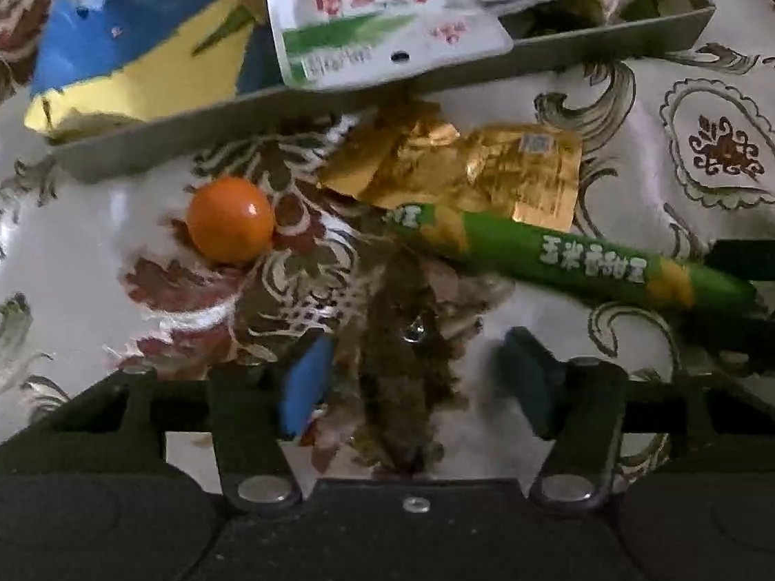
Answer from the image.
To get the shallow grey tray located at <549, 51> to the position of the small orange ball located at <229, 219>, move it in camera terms 13.0 cm to the left, 7.7 cm down and 4.1 cm back.
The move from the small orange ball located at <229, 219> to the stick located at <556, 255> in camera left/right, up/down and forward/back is 11.6 cm to the right, 1.2 cm down and 1.7 cm back.
